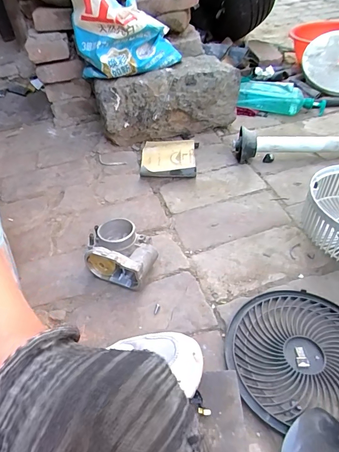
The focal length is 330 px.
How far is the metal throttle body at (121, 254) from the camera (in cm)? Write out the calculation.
Opposite edges: (89, 236), (152, 269)
Physical span ~ 12.8 cm
Span in pixels = sqrt((152 - 89)**2 + (269 - 236)**2) = 71 px
Depth = focal length * physical span / span in pixels = 330 * 12.8 / 71 = 59.5 cm
